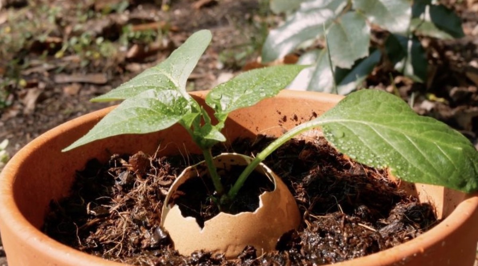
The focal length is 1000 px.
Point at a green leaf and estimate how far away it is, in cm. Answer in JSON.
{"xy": [139, 116], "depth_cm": 32.0}
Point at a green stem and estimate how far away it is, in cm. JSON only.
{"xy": [267, 154], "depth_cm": 33.2}
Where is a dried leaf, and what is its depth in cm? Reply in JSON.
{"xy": [81, 78], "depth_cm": 71.6}
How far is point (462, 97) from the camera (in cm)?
64.6
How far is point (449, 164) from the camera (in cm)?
31.3
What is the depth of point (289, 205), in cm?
34.2
